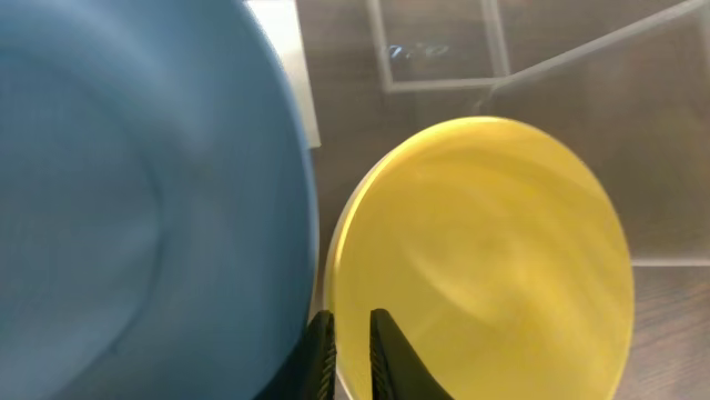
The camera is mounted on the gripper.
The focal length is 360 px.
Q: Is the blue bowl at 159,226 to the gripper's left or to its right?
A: Left.
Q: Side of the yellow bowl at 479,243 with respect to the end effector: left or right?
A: Right.
